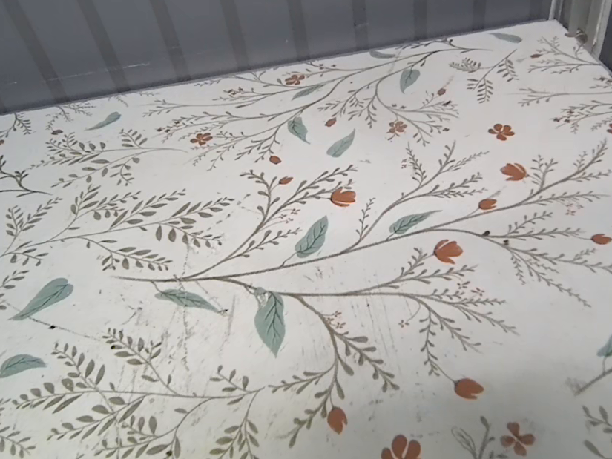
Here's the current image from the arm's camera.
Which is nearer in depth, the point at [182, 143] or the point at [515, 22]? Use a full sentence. Weighing the point at [182, 143] against the point at [515, 22] for camera distance, the nearer is the point at [182, 143].
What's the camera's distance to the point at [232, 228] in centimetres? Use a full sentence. The estimated depth of the point at [232, 228] from the camera is 30.4 centimetres.
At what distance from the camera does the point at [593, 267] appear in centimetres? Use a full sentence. The camera sees the point at [593, 267] at a depth of 23.8 centimetres.
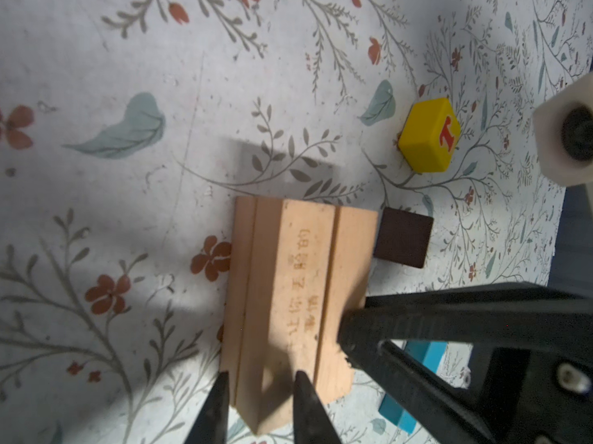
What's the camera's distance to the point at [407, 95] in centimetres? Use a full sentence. The estimated depth of the point at [407, 95] from the camera is 17.9 centimetres.
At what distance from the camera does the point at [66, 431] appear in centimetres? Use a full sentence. The camera sees the point at [66, 431] at a depth of 7.4 centimetres.
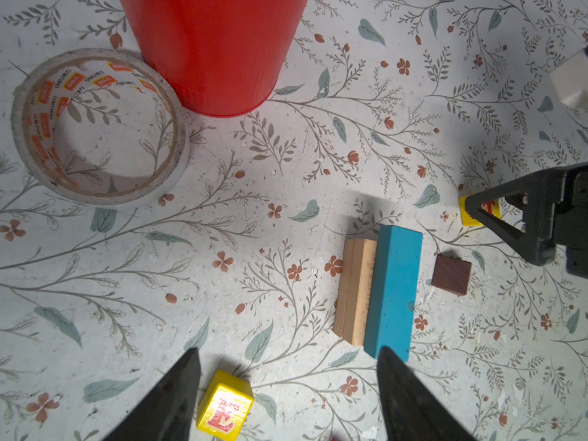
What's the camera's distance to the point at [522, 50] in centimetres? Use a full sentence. The estimated depth of the point at [522, 50] from the camera is 31.2 centimetres.
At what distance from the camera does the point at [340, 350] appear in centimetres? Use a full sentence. The camera sees the point at [340, 350] at a depth of 21.3 centimetres.
